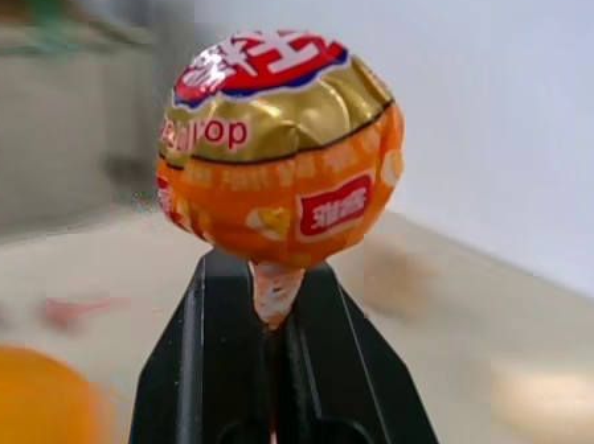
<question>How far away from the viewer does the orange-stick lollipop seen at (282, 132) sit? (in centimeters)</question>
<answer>5.7 cm from the camera.</answer>
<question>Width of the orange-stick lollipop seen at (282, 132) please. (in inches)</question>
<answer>1.2 in</answer>
